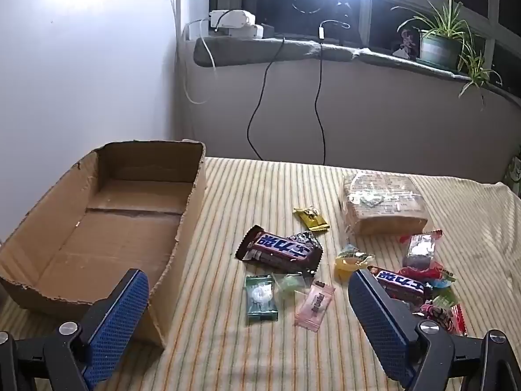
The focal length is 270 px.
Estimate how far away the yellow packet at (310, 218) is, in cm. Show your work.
Real span ≈ 3.9 cm
Opposite edges: (301, 208), (323, 232)
Span in pixels = sqrt((323 - 301)^2 + (232 - 208)^2) = 33 px
Distance = focal length * real span / span in pixels = 270 * 3.9 / 33 = 31.9 cm
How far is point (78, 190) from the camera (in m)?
0.304
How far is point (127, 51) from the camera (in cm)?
41.6
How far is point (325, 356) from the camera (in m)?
0.179
